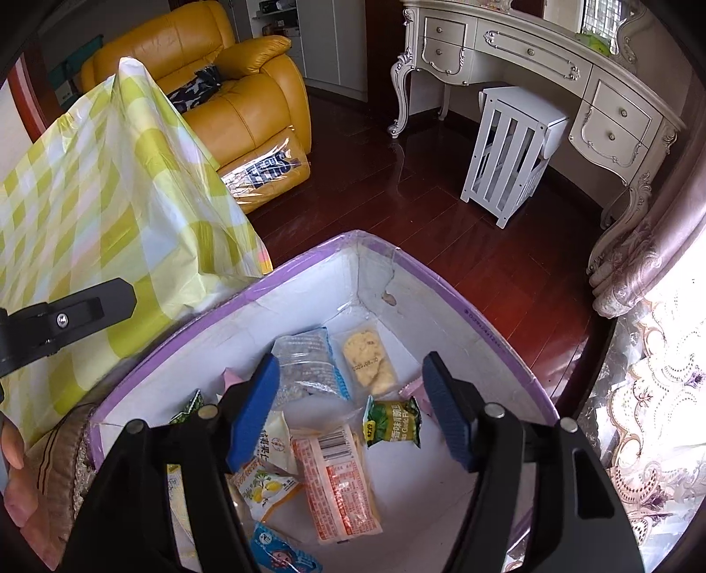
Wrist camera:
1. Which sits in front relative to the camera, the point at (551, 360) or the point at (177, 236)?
The point at (177, 236).
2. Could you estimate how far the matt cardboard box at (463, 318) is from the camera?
17.5 cm.
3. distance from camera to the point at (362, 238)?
20.0 cm.
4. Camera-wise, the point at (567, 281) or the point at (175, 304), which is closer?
The point at (175, 304).
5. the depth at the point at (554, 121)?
54.1 cm.
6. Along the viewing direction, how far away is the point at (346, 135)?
132.3 cm.
